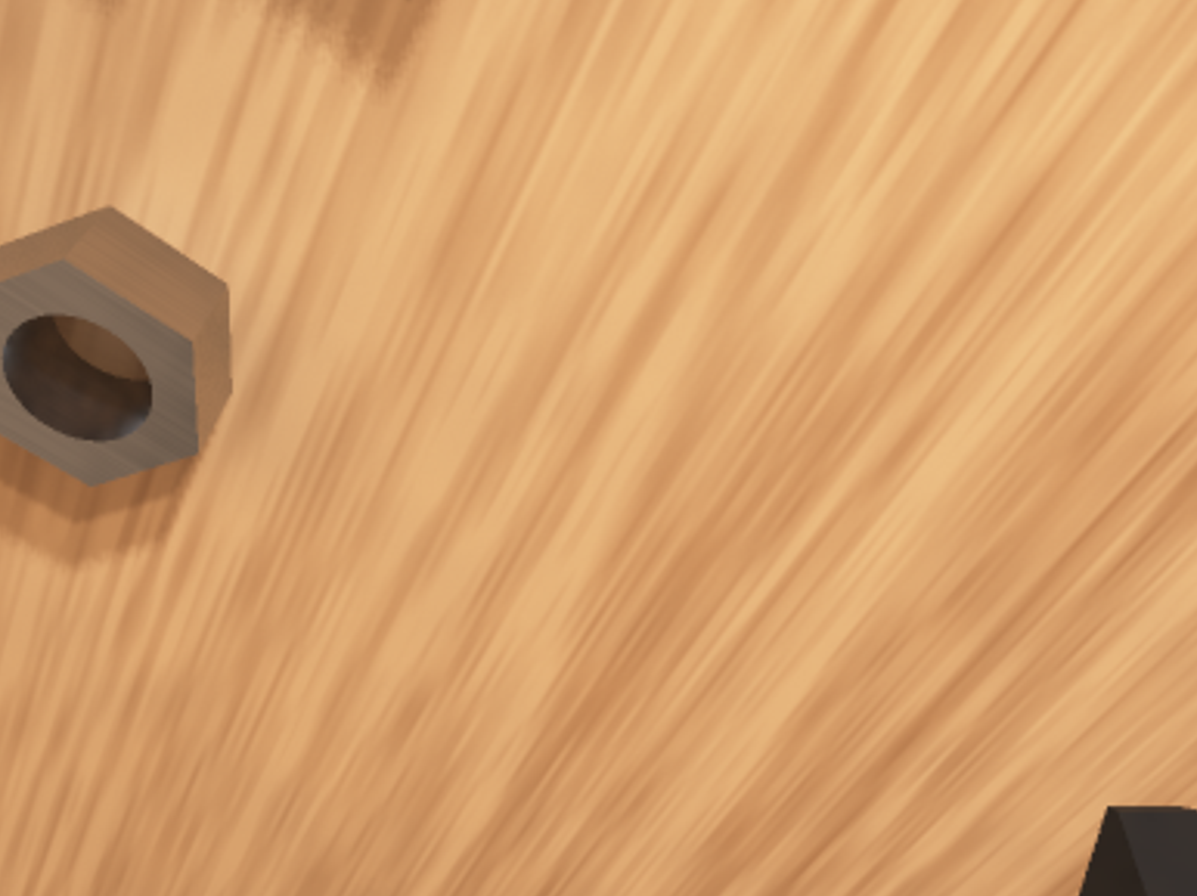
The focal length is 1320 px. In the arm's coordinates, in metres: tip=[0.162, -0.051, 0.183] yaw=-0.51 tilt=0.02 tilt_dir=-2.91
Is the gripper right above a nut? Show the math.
Nut: at (63, 385)
Where the gripper would land: (581, 110)
Offset right in the image ≈ -0.092 m
Offset up in the image ≈ -0.048 m
Image right, in the arm's axes = (cos(yaw), sin(yaw)) = (cos(-0.51), sin(-0.51)) = (0.873, -0.488)
Image up, in the arm's axes = (-sin(yaw), cos(yaw)) = (0.488, 0.873)
Move = offset right * image right + offset up * image up = -0.092 * (0.873, -0.488) + (-0.048) * (0.488, 0.873) = (-0.104, 0.003) m
Goal = tip + move = (0.162, -0.051) + (-0.104, 0.003) = (0.058, -0.048) m
Distance to move = sqrt((-0.104)^2 + 0.003^2) = 0.104 m
Lined up (within 0.02 m)? 0.104 >= 0.02, so no
